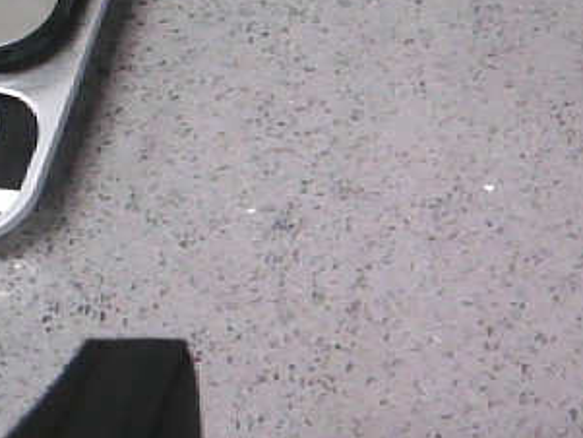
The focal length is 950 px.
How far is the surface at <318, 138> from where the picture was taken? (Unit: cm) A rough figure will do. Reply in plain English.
The distance between the lens and the surface at <318, 138> is 32 cm.

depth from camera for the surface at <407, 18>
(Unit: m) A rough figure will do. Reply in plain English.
Along the camera's viewing axis, the surface at <407, 18> is 0.34 m out.

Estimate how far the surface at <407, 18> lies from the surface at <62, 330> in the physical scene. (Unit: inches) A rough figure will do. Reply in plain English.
Straight-line distance, the surface at <62, 330> to the surface at <407, 18>: 6 in.

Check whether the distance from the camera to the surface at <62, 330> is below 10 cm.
no

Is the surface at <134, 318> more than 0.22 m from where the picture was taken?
yes

